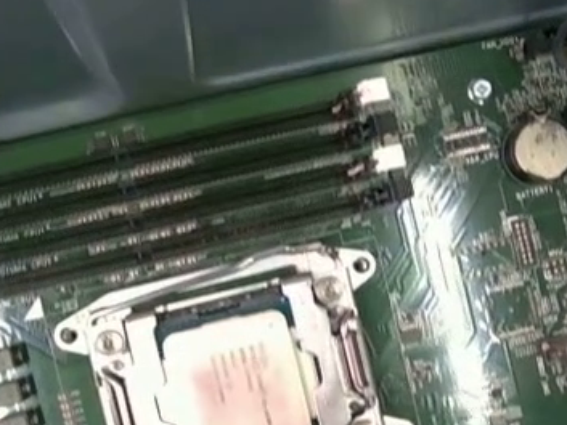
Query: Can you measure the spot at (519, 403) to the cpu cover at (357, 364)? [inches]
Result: Roughly 2.3 in
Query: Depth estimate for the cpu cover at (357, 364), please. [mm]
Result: Roughly 194 mm
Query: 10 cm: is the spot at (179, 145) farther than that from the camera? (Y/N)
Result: Y
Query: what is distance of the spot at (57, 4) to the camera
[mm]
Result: Roughly 132 mm
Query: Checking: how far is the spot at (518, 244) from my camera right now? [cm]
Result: Roughly 21.1 cm
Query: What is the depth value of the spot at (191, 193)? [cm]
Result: Roughly 20.1 cm
